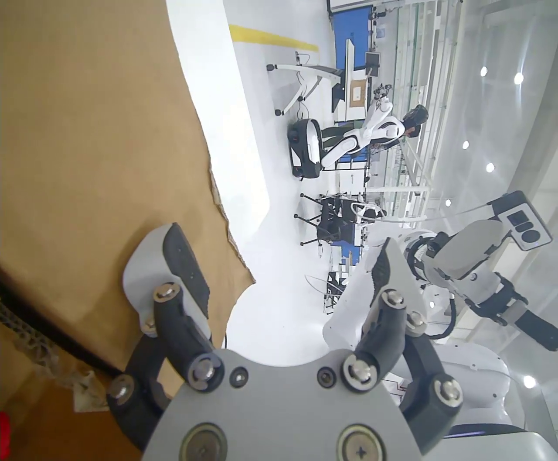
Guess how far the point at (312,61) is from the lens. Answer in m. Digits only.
3.17
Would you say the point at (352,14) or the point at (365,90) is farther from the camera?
point at (352,14)
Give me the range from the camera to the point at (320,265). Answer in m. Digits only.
4.42
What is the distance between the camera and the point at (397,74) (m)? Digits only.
4.83
